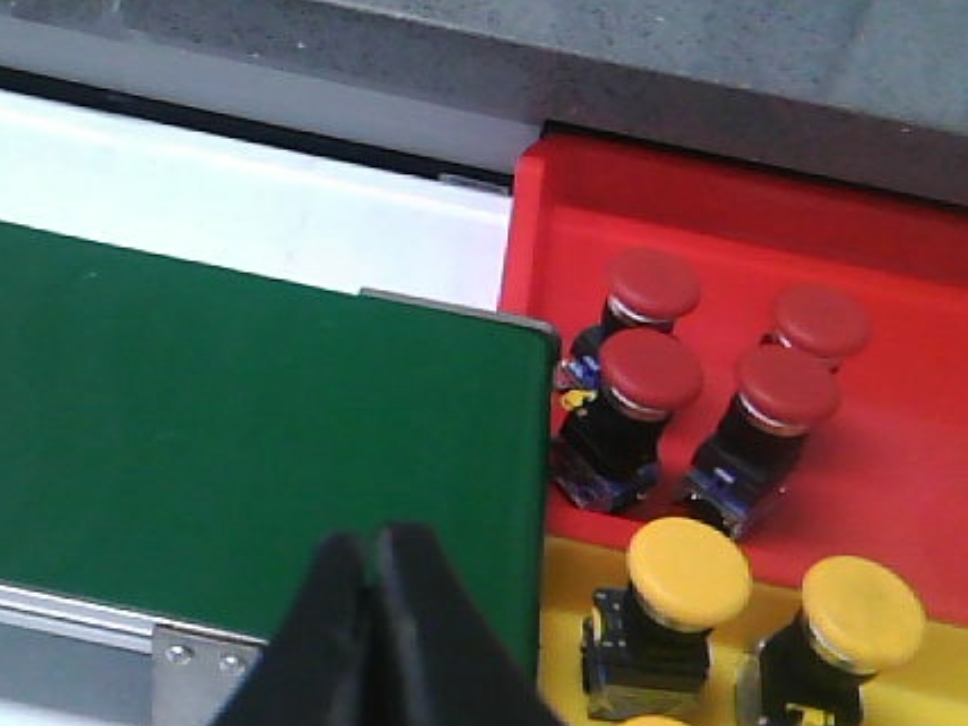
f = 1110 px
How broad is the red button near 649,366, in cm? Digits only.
3.6
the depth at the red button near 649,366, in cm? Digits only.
40.3
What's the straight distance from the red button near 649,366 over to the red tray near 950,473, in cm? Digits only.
18.0
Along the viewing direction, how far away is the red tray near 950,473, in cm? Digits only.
48.8
